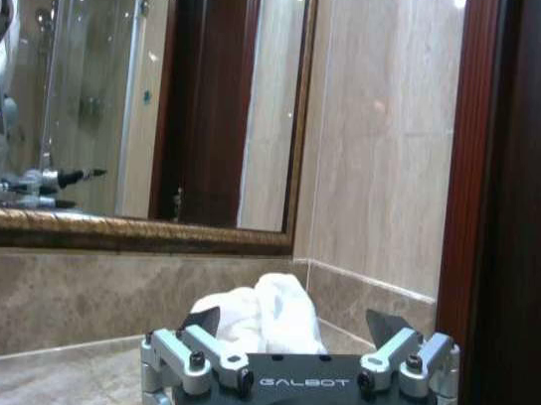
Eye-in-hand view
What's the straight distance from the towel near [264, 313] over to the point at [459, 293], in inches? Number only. 17
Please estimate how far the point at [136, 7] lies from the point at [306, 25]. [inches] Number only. 65
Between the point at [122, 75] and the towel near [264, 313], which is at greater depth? point at [122, 75]
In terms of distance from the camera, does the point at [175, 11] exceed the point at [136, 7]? no
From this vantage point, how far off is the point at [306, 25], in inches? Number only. 35
